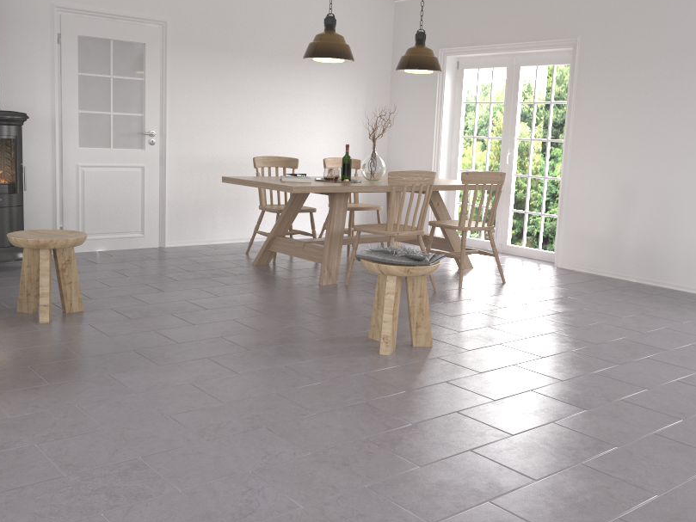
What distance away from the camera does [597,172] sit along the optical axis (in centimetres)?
668

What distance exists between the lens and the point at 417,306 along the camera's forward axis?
414 centimetres

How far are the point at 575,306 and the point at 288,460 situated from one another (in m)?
3.29

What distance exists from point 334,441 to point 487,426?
0.65m

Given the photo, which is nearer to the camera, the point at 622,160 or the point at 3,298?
the point at 3,298

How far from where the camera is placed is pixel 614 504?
2437 millimetres

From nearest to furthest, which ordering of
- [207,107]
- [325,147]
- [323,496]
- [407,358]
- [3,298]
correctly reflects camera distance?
1. [323,496]
2. [407,358]
3. [3,298]
4. [207,107]
5. [325,147]

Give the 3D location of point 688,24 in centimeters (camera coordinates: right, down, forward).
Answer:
(270, -187, 595)

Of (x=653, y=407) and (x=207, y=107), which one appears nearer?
(x=653, y=407)

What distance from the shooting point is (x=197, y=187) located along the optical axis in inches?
289

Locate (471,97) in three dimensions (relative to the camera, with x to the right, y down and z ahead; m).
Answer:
(1.30, -1.73, 8.03)

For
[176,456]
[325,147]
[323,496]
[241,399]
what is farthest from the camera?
[325,147]

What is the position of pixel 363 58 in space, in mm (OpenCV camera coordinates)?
(171, -2239, 8376)

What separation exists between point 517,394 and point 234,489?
153cm

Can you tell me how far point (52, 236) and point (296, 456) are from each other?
2505 mm

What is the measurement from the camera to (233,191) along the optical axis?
25.0 feet

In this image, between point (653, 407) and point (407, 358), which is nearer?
point (653, 407)

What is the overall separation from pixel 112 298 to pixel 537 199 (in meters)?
4.28

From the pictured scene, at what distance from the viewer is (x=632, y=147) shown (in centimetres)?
640

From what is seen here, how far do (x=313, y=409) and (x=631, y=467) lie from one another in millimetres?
1247

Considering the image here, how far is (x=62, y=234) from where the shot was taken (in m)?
4.58

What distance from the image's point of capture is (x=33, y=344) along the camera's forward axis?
392 cm

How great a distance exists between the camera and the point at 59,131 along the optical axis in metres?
6.49
